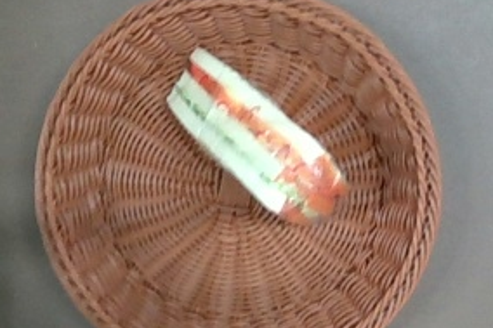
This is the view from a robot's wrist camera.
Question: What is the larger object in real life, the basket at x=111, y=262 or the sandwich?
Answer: The basket

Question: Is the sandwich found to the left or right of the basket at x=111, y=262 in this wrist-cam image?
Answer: Right

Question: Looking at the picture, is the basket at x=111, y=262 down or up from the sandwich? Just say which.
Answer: Down

